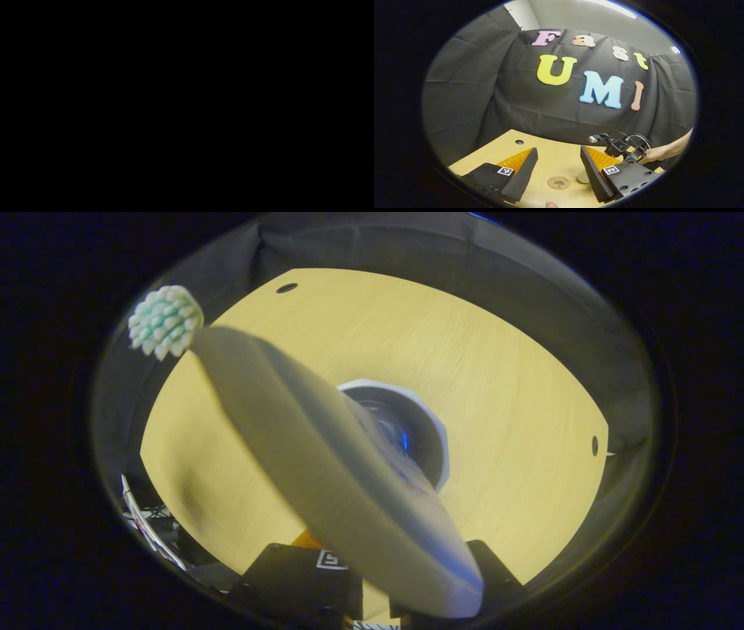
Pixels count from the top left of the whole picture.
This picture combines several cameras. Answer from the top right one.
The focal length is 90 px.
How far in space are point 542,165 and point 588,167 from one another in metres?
0.392

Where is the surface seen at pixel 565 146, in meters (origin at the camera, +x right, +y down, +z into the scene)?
(0.050, 0.358, 0.653)

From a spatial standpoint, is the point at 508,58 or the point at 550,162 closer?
the point at 550,162

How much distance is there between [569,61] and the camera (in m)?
0.795

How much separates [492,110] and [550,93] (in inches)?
26.35

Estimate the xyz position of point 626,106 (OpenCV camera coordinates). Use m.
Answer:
(0.667, 0.012, 0.734)

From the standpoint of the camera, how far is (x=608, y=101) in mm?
755

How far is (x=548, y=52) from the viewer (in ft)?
2.690

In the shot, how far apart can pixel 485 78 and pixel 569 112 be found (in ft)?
3.064

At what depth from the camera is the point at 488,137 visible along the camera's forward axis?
0.819 metres

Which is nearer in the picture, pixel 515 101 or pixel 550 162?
pixel 550 162

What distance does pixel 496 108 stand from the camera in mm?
817

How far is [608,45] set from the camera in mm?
772

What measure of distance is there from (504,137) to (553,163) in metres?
0.389

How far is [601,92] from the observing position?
76.2 centimetres

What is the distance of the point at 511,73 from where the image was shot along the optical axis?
817mm
